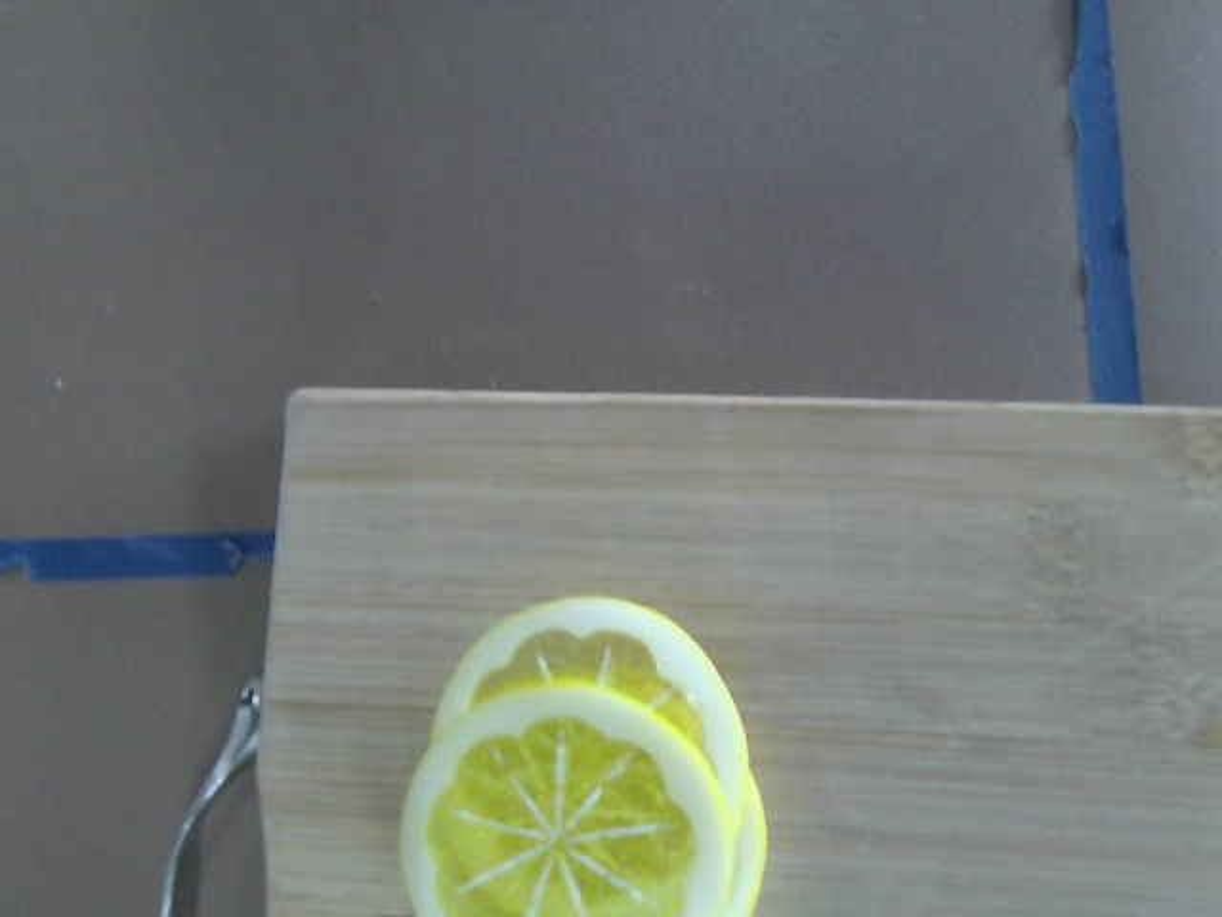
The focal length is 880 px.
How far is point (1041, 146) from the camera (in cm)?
19.6
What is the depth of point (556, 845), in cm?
13.8
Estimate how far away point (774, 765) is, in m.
0.16
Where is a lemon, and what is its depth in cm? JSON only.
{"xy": [558, 803], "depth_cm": 13.9}
